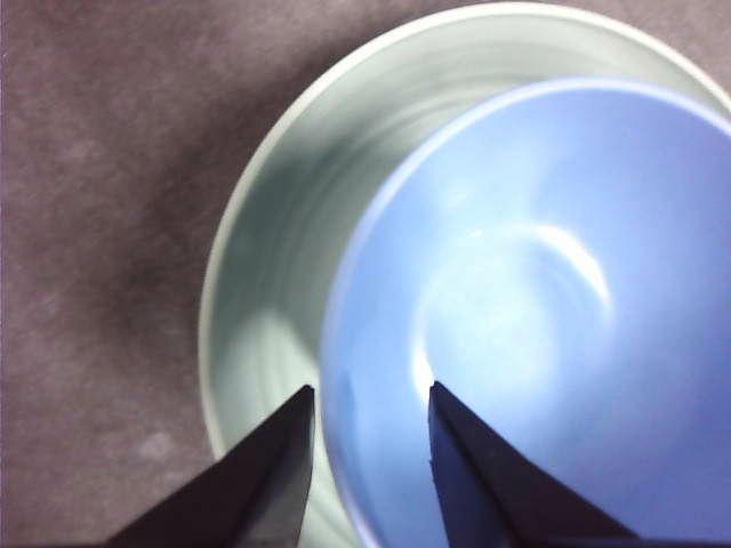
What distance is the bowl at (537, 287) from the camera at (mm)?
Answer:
173 mm
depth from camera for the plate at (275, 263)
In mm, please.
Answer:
151 mm
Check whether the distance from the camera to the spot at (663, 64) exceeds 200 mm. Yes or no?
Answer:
no
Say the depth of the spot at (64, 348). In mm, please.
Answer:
153 mm
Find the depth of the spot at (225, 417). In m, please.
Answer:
0.140 m
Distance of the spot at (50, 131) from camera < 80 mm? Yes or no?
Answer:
no
